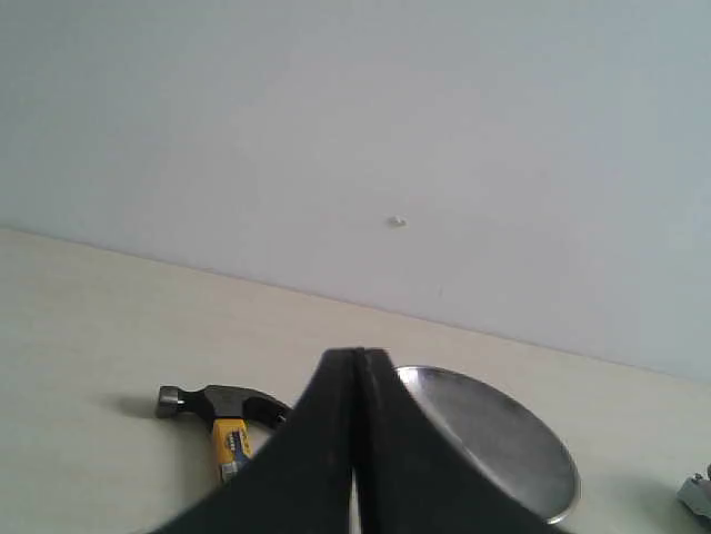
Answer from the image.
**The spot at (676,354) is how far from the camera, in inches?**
Around 30.7 inches

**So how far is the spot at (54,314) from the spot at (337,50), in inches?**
Around 15.5 inches

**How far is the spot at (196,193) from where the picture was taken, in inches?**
Around 26.1 inches

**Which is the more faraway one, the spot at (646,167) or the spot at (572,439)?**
The spot at (646,167)

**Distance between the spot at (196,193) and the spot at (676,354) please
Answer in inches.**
Around 27.2 inches

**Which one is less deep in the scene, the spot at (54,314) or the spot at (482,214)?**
The spot at (54,314)

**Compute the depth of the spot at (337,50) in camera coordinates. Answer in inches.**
Around 24.1 inches

